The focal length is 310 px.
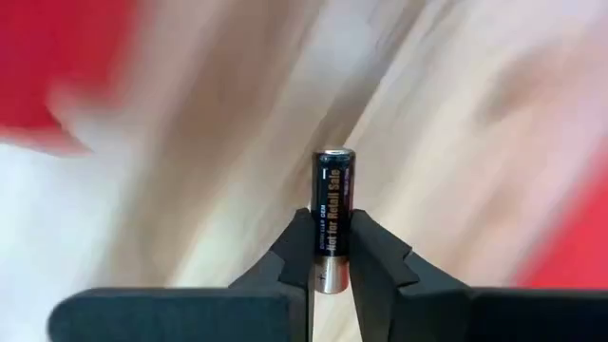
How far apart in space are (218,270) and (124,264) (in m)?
0.051

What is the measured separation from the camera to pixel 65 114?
0.150 metres

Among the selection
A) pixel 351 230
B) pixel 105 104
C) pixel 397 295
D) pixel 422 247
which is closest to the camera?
pixel 397 295

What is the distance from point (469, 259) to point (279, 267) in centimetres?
15.3

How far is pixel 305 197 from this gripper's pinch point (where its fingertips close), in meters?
0.056

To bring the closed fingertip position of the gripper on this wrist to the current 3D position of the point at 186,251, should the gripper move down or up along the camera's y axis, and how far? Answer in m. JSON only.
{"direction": "down", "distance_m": 0.023}

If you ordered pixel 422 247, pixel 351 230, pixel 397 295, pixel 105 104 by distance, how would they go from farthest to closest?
pixel 422 247, pixel 105 104, pixel 351 230, pixel 397 295

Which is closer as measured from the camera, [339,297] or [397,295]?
[397,295]

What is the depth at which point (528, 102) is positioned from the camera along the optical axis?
6.31 inches

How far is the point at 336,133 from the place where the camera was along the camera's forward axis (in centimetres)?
15.9

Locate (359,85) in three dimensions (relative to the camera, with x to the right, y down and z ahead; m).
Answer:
(0.027, -0.044, 0.154)

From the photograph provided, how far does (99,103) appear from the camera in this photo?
14.9 cm

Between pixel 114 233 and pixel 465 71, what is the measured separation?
0.662ft

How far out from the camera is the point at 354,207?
167 millimetres

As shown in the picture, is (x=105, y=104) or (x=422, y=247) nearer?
(x=105, y=104)

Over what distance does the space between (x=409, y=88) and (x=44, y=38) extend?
0.580ft

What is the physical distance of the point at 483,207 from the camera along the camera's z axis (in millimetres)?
171

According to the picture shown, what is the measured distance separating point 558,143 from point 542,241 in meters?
0.057

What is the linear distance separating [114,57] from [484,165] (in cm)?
19.6

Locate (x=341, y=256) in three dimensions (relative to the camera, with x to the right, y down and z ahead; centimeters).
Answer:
(1.1, 2.5, 9.4)

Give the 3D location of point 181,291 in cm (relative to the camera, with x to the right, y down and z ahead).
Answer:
(-1.4, 1.4, 3.5)

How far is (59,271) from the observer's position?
0.166 m

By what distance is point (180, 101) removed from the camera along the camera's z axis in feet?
0.497

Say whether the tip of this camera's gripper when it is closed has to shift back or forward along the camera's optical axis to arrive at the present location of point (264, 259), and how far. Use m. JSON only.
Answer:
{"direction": "back", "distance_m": 0.041}

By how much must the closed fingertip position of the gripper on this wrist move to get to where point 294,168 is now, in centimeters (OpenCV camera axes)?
(-1.6, -2.2, 5.2)

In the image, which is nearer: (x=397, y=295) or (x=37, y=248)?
(x=397, y=295)

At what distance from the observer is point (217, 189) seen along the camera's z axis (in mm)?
161
